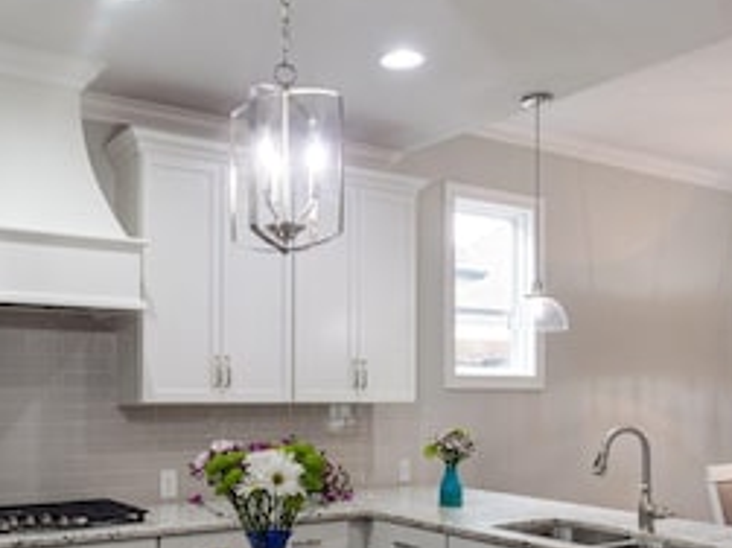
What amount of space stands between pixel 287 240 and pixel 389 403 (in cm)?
264

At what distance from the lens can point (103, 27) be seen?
3.09 meters

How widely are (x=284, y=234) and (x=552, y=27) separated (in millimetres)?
1823

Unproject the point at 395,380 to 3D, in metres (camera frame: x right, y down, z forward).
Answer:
(0.13, 0.54, 4.32)

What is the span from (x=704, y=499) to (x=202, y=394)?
161 inches

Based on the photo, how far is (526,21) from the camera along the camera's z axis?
10.7ft

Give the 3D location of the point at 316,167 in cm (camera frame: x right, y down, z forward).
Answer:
(-12, -22, 191)

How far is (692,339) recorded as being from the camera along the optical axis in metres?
6.33

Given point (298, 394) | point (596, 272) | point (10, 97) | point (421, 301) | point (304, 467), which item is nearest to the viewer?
point (304, 467)

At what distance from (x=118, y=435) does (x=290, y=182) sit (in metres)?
2.23

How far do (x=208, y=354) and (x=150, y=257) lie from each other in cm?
49

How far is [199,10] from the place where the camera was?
3.01 m

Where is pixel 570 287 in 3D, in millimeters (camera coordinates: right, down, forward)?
(1223, 108, 5574)

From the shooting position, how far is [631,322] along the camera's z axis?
592 centimetres

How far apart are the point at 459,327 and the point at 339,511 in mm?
1628

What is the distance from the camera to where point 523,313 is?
176 inches

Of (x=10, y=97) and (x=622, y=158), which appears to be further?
(x=622, y=158)

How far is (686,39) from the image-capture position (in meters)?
3.46

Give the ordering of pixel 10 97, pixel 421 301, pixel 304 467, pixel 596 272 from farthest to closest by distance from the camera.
pixel 596 272 → pixel 421 301 → pixel 10 97 → pixel 304 467

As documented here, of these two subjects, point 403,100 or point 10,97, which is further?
point 403,100

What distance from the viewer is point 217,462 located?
1639mm

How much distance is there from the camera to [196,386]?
3.63 meters

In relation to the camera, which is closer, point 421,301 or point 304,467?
point 304,467
